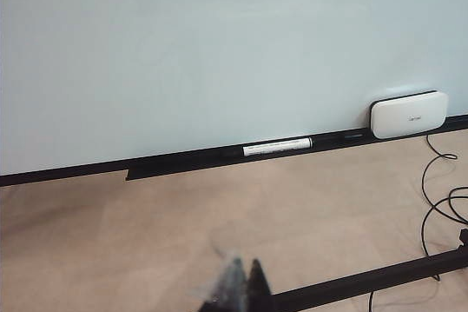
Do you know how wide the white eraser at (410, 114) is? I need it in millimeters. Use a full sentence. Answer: The white eraser at (410, 114) has a width of 64 mm.
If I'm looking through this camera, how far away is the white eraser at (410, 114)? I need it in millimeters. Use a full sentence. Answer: The distance between the lens and the white eraser at (410, 114) is 618 mm.
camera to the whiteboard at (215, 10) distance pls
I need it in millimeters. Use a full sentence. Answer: In this image, the depth of the whiteboard at (215, 10) is roughly 499 mm.
